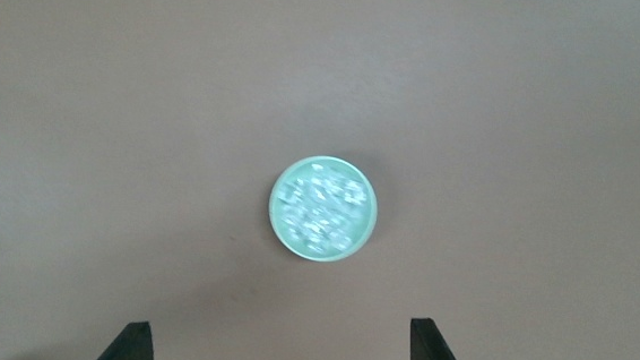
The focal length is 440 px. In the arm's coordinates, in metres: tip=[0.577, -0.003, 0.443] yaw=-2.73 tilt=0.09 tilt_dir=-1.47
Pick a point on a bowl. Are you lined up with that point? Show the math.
Bowl: at (322, 208)
Spot straight below the gripper: (291, 205)
Gap right in the picture ≈ 0.041 m
Gap up in the picture ≈ -0.006 m
Picture right, in the arm's axes = (cos(yaw), sin(yaw)) = (cos(-2.73), sin(-2.73)) = (-0.916, -0.400)
Picture up, in the arm's axes = (-sin(yaw), cos(yaw)) = (0.400, -0.916)
Move = gap right × picture right + gap up × picture up = 0.041 × (-0.916, -0.400) + (-0.006) × (0.400, -0.916) = (-0.040, -0.011) m
New position = tip + move = (0.577, -0.003) + (-0.040, -0.011) = (0.537, -0.014) m
Length of the move = √((-0.040)² + (-0.011)²) = 0.041 m
Lined up (within 0.02 m)? 0.041 ≥ 0.02, so no
